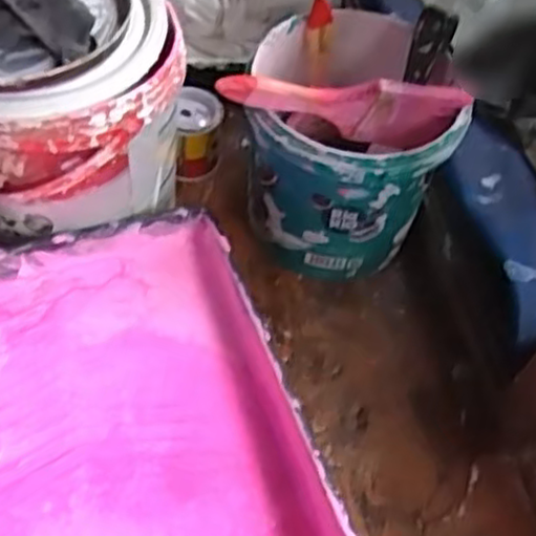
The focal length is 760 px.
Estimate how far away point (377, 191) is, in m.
0.541
